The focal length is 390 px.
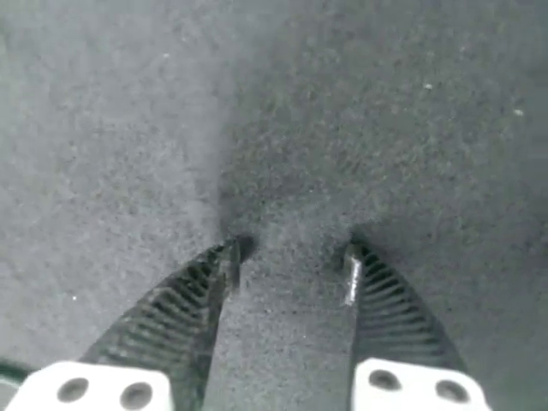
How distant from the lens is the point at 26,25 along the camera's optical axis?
103 mm

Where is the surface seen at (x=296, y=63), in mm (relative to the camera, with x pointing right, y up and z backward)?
(7, 35, -101)

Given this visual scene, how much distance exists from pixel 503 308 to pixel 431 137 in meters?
0.06

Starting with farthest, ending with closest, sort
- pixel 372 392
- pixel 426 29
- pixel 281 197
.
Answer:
pixel 281 197 → pixel 426 29 → pixel 372 392

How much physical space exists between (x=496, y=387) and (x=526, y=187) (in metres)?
0.07

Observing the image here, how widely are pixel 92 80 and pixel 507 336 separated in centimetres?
15.0

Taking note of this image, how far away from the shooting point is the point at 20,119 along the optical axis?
0.371ft

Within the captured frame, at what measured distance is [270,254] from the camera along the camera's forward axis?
123 millimetres

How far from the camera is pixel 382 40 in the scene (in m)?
0.10

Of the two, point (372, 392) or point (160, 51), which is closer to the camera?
point (372, 392)

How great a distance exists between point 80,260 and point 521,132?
0.451ft

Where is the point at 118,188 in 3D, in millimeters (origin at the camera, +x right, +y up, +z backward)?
(-46, 3, -118)

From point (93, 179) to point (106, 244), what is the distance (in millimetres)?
22

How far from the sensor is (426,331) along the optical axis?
88 mm

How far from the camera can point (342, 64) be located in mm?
100

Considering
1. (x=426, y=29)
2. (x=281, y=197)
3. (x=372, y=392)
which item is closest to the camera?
(x=372, y=392)

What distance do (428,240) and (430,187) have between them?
0.02 m

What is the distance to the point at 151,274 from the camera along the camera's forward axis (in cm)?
12.9

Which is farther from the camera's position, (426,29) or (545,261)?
(545,261)

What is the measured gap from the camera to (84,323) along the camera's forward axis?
141 millimetres

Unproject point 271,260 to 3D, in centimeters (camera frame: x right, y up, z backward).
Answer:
(0.1, -1.9, -12.4)

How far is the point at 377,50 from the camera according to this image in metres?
0.10
